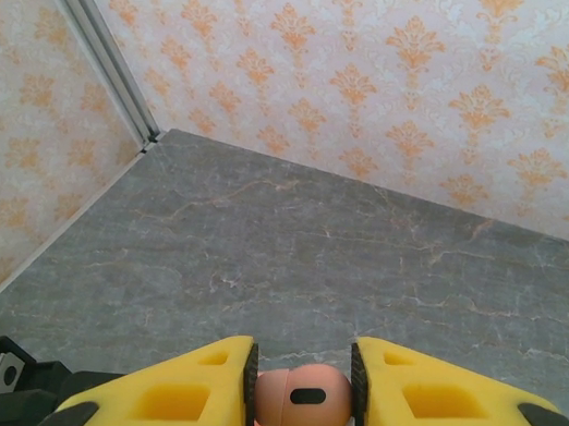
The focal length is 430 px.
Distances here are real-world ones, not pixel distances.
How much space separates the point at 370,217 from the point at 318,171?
118mm

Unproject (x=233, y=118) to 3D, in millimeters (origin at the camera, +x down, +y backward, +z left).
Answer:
(-148, -663, 78)

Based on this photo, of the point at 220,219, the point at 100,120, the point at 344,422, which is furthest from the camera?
the point at 100,120

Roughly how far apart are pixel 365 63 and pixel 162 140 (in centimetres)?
42.8

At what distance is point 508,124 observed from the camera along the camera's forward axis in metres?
0.42

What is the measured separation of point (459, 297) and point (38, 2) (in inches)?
26.67

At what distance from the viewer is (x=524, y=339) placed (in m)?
0.43

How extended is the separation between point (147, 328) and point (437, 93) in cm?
42.9

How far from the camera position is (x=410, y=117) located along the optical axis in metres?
0.48

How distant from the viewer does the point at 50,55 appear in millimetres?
635

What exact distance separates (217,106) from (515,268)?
0.47m

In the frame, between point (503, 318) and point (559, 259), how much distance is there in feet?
0.35

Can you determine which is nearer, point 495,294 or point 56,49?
point 495,294

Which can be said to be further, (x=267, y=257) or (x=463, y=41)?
(x=267, y=257)

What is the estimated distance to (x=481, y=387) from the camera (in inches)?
2.65

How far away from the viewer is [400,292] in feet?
1.60

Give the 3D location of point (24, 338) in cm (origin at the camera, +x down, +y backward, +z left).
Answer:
(15.6, -54.8, 32.3)

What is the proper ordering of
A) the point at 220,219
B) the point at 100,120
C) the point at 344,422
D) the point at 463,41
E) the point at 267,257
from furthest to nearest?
the point at 100,120, the point at 220,219, the point at 267,257, the point at 463,41, the point at 344,422

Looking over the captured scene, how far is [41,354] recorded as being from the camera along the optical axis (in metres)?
0.53

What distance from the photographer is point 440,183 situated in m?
0.53

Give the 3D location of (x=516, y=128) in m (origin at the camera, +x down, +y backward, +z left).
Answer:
(-0.087, -0.420, -0.237)

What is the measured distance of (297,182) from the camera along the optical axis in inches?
24.87

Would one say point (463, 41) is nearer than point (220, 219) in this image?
Yes
